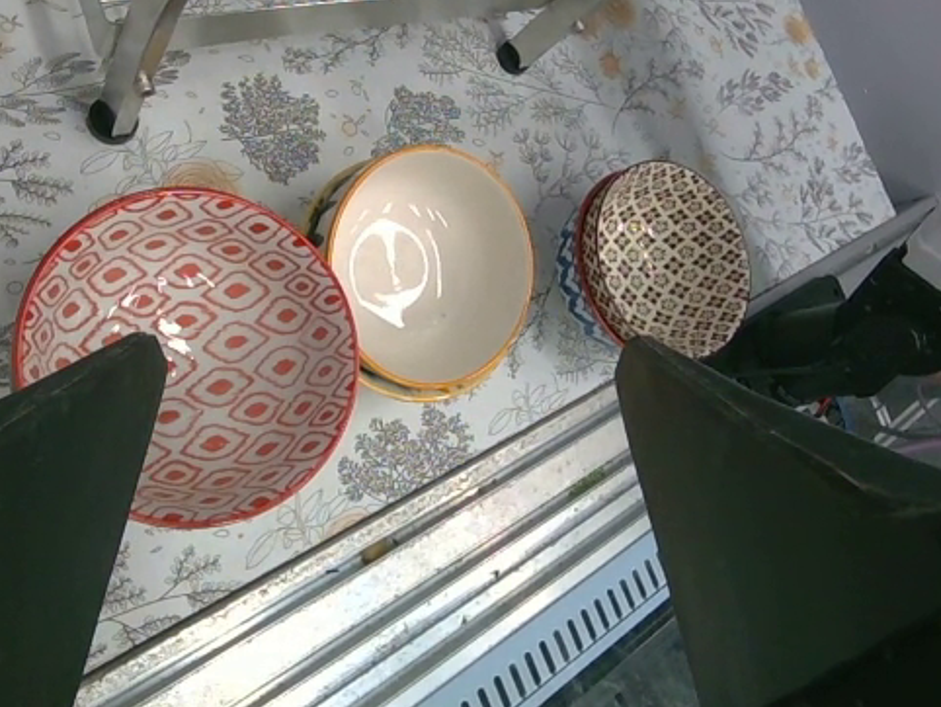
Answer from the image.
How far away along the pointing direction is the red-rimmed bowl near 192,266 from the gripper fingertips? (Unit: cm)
11
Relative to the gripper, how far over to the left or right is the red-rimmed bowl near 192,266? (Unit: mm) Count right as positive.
-82
